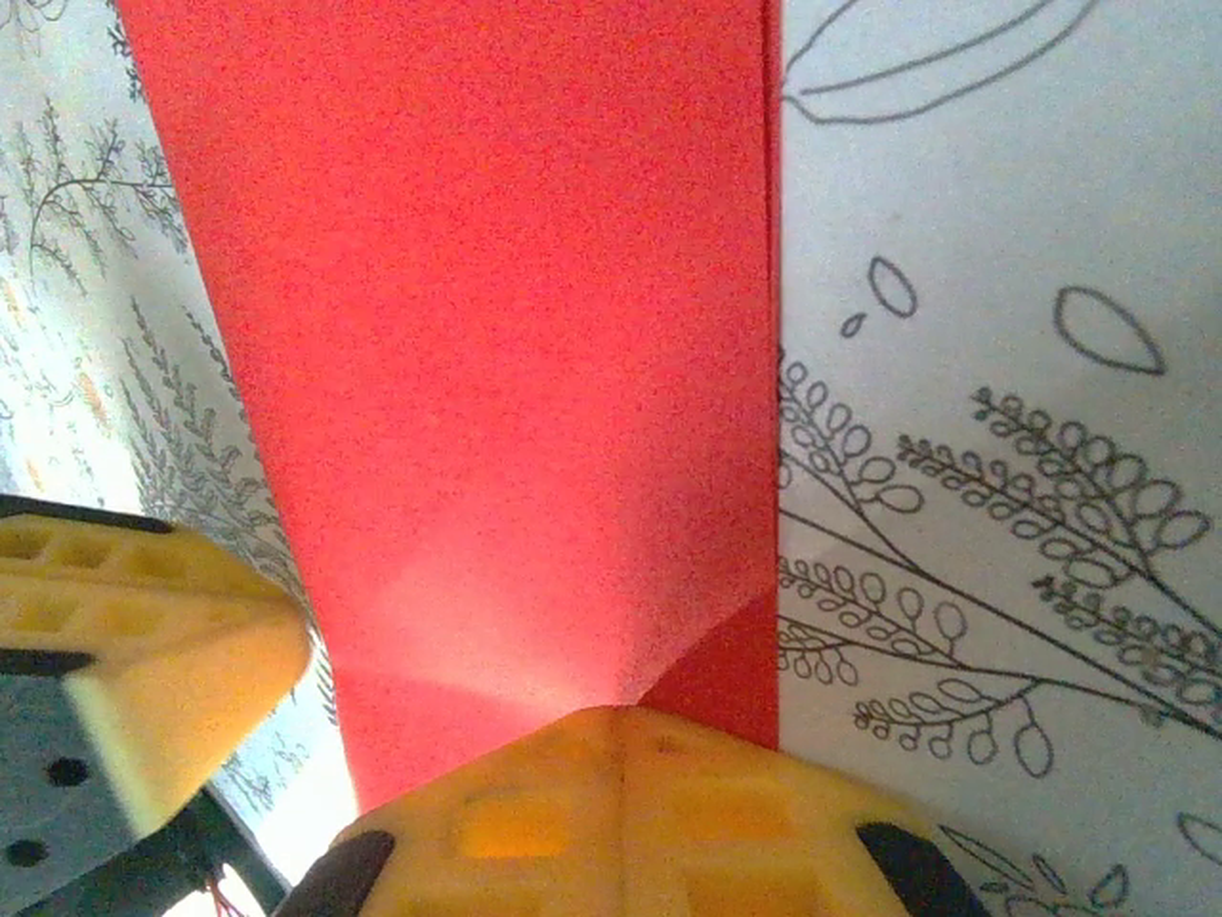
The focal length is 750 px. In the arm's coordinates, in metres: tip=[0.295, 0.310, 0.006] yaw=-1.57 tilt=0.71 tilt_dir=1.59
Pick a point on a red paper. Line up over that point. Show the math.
Red paper: pixel (482, 224)
Going straight down, the gripper lands at: (627, 740)
Gap right in the image ~ -0.018 m
Gap up in the image ~ 0.061 m
Image right, in the arm's axes = (cos(yaw), sin(yaw)) = (cos(-1.57), sin(-1.57)) = (0.001, -1.000)
Image up, in the arm's axes = (-sin(yaw), cos(yaw)) = (1.000, 0.001)
Move = gap right * image right + gap up * image up = -0.018 * (0.001, -1.000) + 0.061 * (1.000, 0.001) = (0.061, 0.018) m
Target = tip + move = (0.295, 0.310) + (0.061, 0.018) = (0.356, 0.328) m
Length of the move = sqrt(0.061**2 + 0.018**2) = 0.064 m
Lined up to begin with (within 0.02 m)? 0.064 >= 0.02, so no
